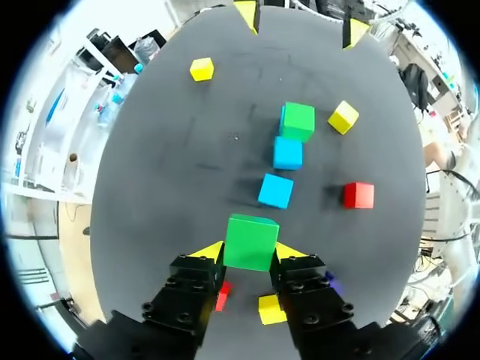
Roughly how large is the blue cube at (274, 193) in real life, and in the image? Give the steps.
Actual span ≈ 3.1 cm
Edges: (271, 206), (279, 177)
Span in the image = √((279 − 271)² + (206 − 177)²) = 30 px
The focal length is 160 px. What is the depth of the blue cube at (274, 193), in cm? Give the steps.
Depth = focal length × actual span ÷ span in the image = 160 × 3.1 ÷ 30 = 16.5 cm
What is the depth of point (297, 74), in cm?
21.3
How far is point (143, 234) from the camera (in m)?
0.193
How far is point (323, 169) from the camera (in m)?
0.186
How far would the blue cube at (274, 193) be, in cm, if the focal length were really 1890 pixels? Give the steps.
Depth = focal length × actual span ÷ span in the image = 1890 × 3.1 ÷ 30 = 195.3 cm
